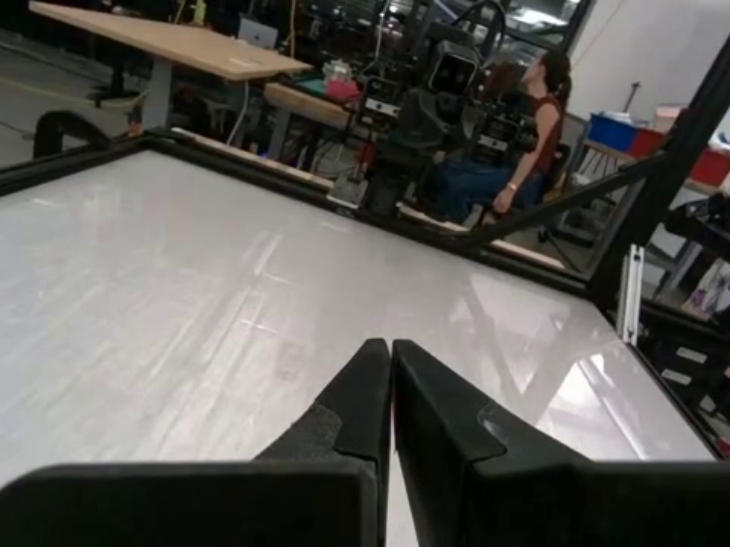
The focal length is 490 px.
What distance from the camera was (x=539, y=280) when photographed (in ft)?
2.627

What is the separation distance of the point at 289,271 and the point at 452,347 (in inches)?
7.60

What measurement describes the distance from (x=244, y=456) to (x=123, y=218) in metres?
0.349

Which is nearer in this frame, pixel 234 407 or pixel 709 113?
pixel 234 407

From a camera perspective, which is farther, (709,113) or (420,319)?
(709,113)

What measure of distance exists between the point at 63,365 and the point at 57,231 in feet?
0.652

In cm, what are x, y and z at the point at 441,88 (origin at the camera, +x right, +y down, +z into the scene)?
(8.8, -21.4, 57.7)

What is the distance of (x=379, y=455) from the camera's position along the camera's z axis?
6.1 cm

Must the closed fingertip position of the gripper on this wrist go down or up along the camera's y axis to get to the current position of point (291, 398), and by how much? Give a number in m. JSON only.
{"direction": "down", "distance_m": 0.067}

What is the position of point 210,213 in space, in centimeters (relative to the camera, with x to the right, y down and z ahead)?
(-19.7, -7.6, 62.0)

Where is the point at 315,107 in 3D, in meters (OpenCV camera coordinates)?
(-0.205, -0.681, 2.022)

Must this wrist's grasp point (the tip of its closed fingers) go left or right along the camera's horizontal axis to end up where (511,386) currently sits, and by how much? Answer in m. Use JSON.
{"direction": "right", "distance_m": 0.135}

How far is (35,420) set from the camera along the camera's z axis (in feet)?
0.810

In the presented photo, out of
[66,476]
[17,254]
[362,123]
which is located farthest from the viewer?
[362,123]

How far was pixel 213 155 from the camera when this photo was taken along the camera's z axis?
0.819 metres

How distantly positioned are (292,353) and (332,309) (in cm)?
10.6

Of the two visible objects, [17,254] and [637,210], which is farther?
[637,210]

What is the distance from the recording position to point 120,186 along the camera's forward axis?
60.1 centimetres

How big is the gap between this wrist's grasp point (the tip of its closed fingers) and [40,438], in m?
0.221

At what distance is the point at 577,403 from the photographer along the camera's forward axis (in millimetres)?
488

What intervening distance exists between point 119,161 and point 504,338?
57.2cm

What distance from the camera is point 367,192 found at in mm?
755

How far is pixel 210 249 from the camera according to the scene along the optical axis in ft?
1.711

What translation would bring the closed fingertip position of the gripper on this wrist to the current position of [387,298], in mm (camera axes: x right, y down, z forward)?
(19, 8, 457)

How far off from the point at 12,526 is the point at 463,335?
0.533m

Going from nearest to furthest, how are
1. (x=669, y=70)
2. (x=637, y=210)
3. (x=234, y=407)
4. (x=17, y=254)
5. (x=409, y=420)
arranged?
1. (x=409, y=420)
2. (x=234, y=407)
3. (x=17, y=254)
4. (x=637, y=210)
5. (x=669, y=70)

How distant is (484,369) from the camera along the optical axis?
0.489 m
